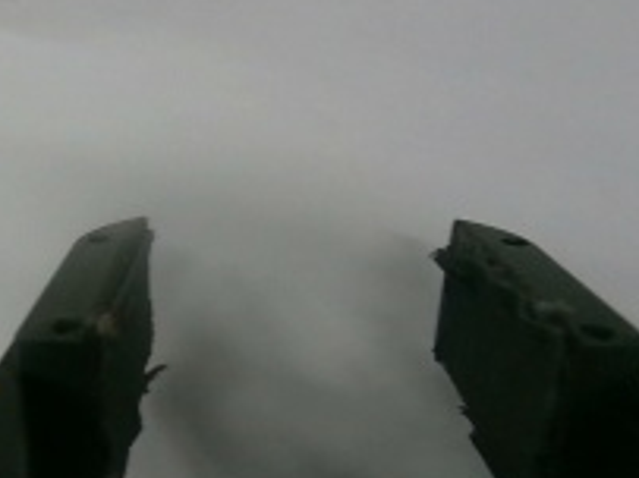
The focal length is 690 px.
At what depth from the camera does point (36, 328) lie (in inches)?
2.80

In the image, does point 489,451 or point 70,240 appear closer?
point 489,451

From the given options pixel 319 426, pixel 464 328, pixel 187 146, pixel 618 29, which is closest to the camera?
pixel 464 328

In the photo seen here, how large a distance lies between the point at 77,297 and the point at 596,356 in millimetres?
57

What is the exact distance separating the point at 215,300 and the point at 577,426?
0.252ft

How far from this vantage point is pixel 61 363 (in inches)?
2.77

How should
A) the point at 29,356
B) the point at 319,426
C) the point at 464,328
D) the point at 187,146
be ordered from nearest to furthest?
the point at 29,356 → the point at 464,328 → the point at 319,426 → the point at 187,146

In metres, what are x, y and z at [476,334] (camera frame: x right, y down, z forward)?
(0.020, 0.013, 0.093)

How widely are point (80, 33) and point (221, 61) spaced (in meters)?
0.037

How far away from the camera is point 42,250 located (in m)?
0.135

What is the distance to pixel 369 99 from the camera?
0.526 feet

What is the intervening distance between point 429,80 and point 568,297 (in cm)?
9.3

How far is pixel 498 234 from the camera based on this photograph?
99mm

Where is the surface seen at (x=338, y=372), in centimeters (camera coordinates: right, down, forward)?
(0.3, 2.5, 13.2)

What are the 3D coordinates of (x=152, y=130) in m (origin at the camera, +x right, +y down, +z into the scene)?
(-0.038, -0.025, 0.151)

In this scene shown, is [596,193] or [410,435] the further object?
[596,193]

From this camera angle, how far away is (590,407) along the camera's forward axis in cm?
7.6

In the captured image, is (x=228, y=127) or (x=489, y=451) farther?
(x=228, y=127)

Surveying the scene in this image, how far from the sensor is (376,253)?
0.471ft

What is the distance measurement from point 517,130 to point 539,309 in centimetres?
8.8

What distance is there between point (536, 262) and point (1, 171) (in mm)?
112

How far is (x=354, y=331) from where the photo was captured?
136mm

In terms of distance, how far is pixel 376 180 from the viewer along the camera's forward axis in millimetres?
151
